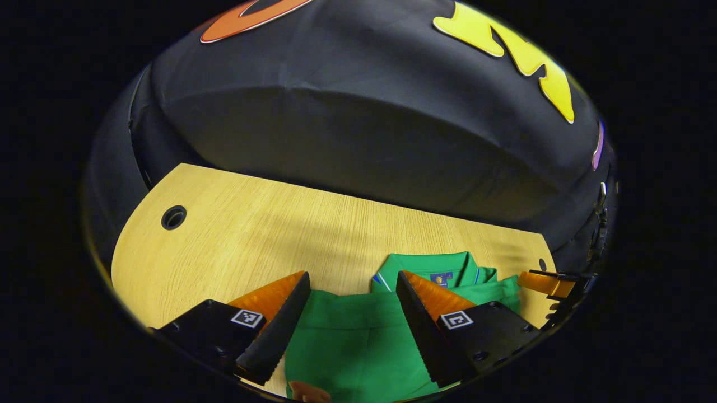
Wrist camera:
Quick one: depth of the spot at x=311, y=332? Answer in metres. Depth: 0.129 m.
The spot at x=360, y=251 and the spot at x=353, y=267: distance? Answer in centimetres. About 2.8 cm apart.
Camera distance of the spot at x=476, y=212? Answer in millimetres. The spot at x=476, y=212 sits about 311 mm away.
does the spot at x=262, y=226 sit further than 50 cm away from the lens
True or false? false
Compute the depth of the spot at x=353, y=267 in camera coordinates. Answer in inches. Close to 7.8 in.
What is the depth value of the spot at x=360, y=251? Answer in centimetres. Approximately 21.8 cm.
